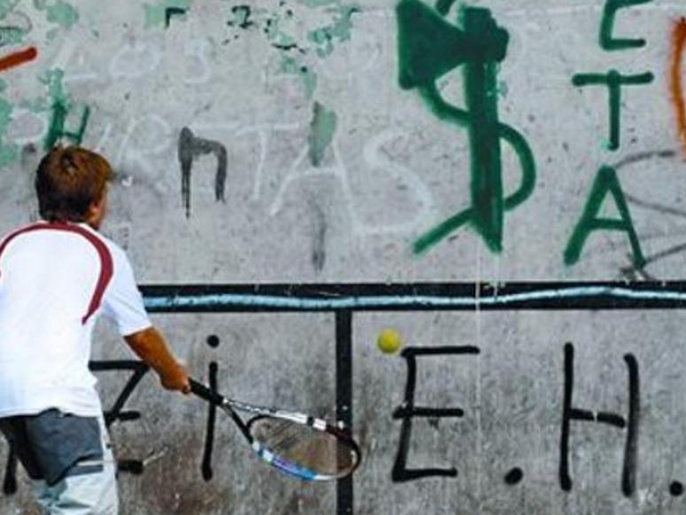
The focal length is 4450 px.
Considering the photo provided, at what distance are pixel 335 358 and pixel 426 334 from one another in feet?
1.19

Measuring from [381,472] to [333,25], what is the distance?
67.7 inches

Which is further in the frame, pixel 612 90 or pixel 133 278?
pixel 612 90

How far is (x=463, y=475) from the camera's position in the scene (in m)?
17.0

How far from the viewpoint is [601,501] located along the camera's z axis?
670 inches

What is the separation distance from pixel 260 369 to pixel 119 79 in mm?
1230

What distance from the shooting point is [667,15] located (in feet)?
55.5

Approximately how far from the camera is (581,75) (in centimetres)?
1694

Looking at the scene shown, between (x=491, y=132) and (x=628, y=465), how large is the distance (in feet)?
4.51

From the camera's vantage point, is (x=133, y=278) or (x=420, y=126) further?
(x=420, y=126)

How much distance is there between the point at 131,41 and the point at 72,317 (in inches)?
131

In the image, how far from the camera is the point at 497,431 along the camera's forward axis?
17031 millimetres

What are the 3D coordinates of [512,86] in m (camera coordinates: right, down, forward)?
(0.65, -0.65, 16.94)

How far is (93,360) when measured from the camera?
56.0 ft

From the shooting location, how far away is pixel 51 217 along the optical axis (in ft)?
46.0

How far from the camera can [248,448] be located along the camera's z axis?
55.9ft

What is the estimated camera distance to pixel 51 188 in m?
13.9

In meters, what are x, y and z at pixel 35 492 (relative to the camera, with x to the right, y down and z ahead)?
(-1.07, 0.82, 15.54)

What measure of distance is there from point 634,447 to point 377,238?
126cm

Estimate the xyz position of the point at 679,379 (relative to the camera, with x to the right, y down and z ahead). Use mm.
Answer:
(1286, 467, 17019)
